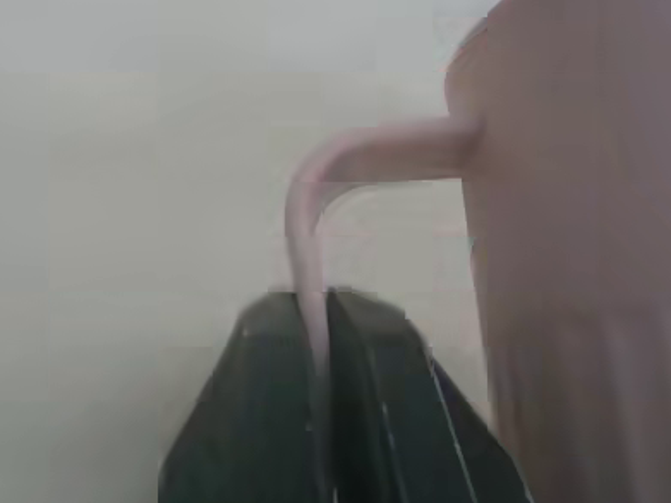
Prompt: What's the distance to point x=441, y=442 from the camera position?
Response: About 6.4 cm

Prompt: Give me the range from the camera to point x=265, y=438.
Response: About 6.1 cm

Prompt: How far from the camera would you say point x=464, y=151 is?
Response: About 9.8 cm

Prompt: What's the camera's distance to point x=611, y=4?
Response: About 8.0 cm

